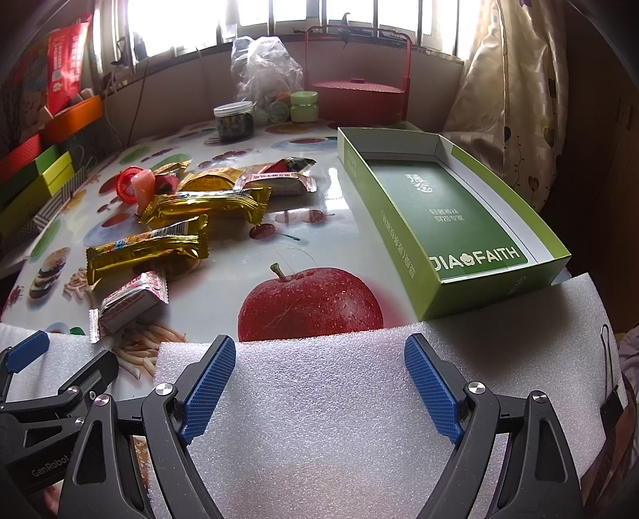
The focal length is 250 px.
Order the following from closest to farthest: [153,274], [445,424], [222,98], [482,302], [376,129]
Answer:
[445,424]
[482,302]
[153,274]
[376,129]
[222,98]

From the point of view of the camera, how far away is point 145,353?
0.391 feet

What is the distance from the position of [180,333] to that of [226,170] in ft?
0.576

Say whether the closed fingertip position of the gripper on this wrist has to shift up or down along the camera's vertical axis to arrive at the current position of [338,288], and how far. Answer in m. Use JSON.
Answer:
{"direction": "up", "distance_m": 0.026}

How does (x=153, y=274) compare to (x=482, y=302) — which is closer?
(x=482, y=302)

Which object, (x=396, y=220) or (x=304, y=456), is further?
(x=396, y=220)

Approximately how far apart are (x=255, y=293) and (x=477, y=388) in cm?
13.0

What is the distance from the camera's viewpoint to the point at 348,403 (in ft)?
0.330

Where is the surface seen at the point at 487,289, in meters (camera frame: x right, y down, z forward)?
(0.097, 0.010, 0.117)

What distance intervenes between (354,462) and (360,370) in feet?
0.150

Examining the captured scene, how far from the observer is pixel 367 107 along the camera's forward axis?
39.0cm

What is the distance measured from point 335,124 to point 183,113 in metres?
0.453

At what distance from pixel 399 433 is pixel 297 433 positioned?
46mm

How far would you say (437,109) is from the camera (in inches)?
22.79

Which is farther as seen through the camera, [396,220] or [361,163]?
[361,163]

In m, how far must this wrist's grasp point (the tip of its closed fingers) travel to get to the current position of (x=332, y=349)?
0.012

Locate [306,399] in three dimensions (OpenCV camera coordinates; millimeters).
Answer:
(-6, 59, 102)

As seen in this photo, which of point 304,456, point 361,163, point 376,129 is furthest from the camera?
point 376,129

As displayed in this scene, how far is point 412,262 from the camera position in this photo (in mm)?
133

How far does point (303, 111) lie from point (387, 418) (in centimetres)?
46.8

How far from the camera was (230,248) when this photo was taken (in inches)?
6.99

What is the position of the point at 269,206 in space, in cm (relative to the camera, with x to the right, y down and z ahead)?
(-4.4, -5.8, 21.1)

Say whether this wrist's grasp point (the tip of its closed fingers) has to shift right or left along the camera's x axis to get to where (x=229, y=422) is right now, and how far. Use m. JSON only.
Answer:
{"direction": "left", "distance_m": 0.043}

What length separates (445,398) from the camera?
66 mm

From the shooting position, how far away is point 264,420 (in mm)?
96

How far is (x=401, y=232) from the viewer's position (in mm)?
144

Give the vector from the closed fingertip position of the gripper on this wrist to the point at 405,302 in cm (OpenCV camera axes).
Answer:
(5.2, -1.8, 1.4)
